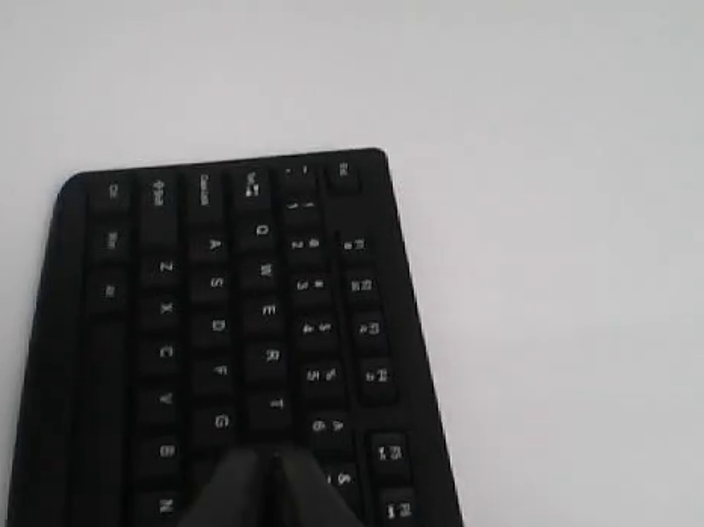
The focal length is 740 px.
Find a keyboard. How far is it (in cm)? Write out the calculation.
Position in the image: (225, 305)
Edges: (22, 410), (431, 381)
Span in pixels = √((431 - 22)² + (410 - 381)²) = 410 px
Actual span ≈ 14.4 cm
Depth = focal length × actual span / span in pixels = 740 × 14.4 / 410 = 26.0 cm
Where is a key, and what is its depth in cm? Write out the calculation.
Position in the image: (104, 283)
Edges: (86, 292), (126, 292)
Span in pixels = 126 - 86 = 40 px
Actual span ≈ 1.5 cm
Depth = focal length × actual span / span in pixels = 740 × 1.5 / 40 = 27.8 cm
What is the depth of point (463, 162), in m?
0.334
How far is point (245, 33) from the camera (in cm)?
37.7
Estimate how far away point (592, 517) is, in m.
0.255
